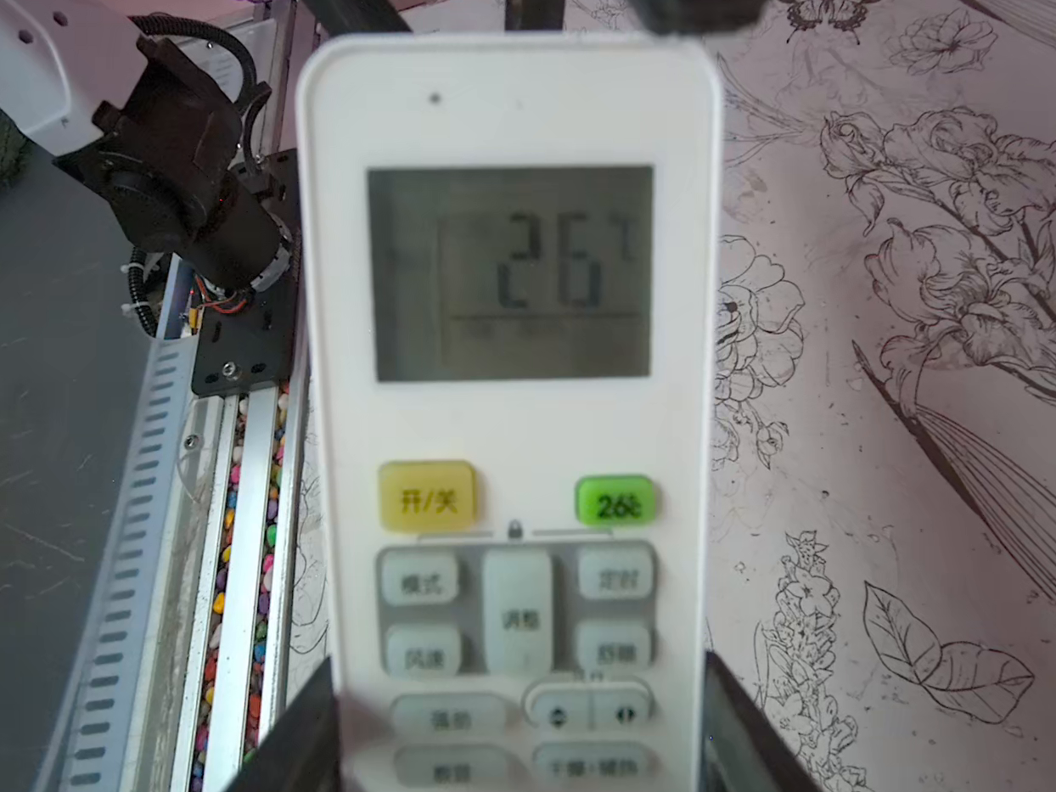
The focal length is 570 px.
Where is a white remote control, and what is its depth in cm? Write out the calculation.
Position in the image: (511, 88)
Edges: (322, 471), (709, 450)
Size in pixels = sqrt((709 - 322)^2 + (471 - 450)^2) = 388 px
True size: about 5.3 cm
Distance from the camera = focal length * true size / size in pixels = 570 * 5.3 / 388 = 7.8 cm
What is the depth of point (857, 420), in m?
0.296
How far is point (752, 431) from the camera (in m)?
0.306
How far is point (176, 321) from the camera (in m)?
0.441
